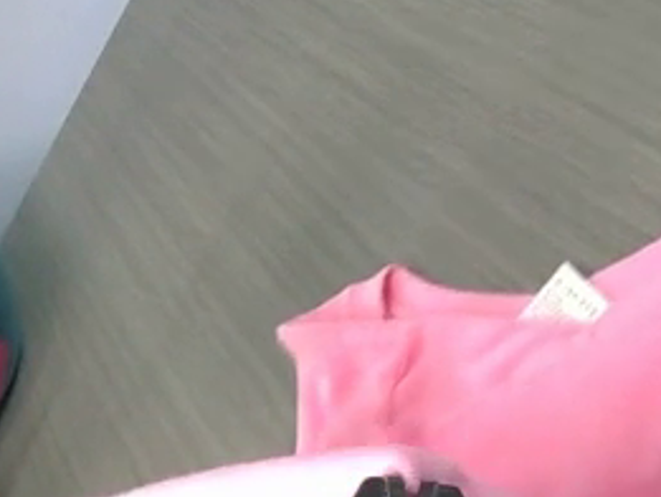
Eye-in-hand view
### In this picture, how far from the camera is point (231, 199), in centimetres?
57.3 centimetres

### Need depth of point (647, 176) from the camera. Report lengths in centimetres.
35.8 centimetres

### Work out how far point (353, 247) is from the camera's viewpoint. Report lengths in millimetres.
474 millimetres

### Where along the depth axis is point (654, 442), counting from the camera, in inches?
12.4 inches

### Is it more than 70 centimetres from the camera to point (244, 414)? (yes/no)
no

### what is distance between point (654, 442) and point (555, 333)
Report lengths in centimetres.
6.2 centimetres

